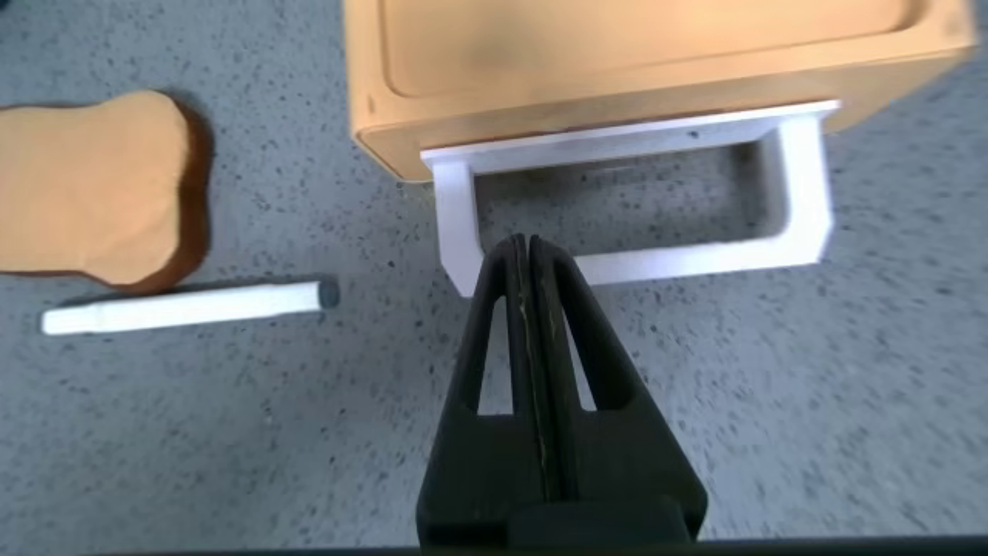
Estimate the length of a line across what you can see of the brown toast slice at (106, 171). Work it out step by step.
Real span ≈ 8.8 cm
Edges: (106, 102), (106, 283)
Apparent span = 283 - 102 = 181 px
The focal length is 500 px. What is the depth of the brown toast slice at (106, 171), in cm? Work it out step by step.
Depth = focal length · real span / apparent span = 500 · 8.8 / 181 = 24.3 cm
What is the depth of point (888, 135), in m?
0.221
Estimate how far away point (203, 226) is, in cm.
24.7
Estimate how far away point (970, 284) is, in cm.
21.3
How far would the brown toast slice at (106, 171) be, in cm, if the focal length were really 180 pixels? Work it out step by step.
Depth = focal length · real span / apparent span = 180 · 8.8 / 181 = 8.8 cm
